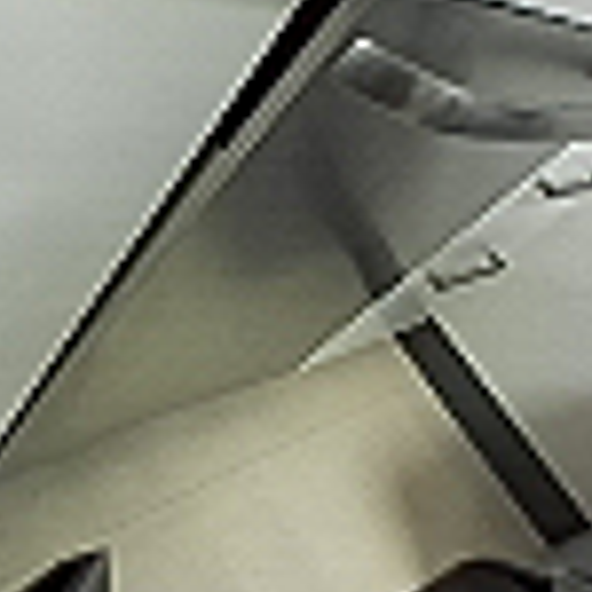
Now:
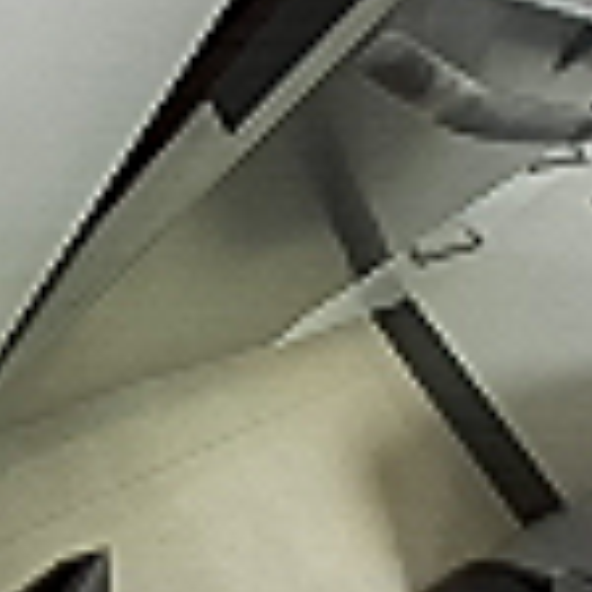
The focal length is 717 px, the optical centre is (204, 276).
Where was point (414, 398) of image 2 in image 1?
[438, 418]
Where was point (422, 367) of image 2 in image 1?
[445, 387]
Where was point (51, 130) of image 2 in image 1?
[84, 188]
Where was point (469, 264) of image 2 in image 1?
[493, 287]
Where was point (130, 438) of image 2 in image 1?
[157, 461]
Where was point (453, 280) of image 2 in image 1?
[477, 302]
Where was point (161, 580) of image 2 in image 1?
out of view
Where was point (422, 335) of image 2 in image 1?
[445, 356]
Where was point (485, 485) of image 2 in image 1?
[512, 507]
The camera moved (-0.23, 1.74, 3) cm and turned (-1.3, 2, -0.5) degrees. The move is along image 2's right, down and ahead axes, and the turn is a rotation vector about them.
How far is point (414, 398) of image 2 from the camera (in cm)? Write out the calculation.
In image 1: (438, 418)
Lens distortion: small
With the camera's turn undone = (438, 418) rotated by (1.3, -2, 0.5) degrees = (409, 402)
Shift in x = 409 - 414 = -5 px, too small to triangulate
Depth by eye: about 156.3 cm
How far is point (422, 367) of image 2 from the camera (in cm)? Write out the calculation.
In image 1: (445, 387)
Lens distortion: small
With the camera's turn undone = (445, 387) rotated by (1.3, -2, 0.5) degrees = (416, 371)
Shift in x = 416 - 422 = -6 px, too small to triangulate
Depth by eye: about 159.5 cm
